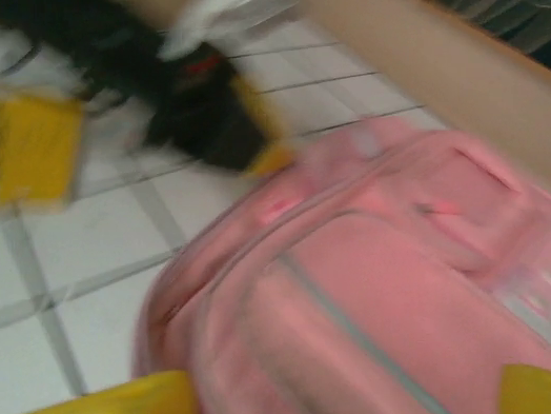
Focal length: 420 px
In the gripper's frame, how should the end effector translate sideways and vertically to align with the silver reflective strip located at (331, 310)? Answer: left by 0.003 metres, then down by 0.078 metres
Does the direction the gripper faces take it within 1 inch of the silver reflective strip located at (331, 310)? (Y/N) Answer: N
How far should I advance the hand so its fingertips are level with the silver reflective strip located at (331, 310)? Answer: 0.135 metres
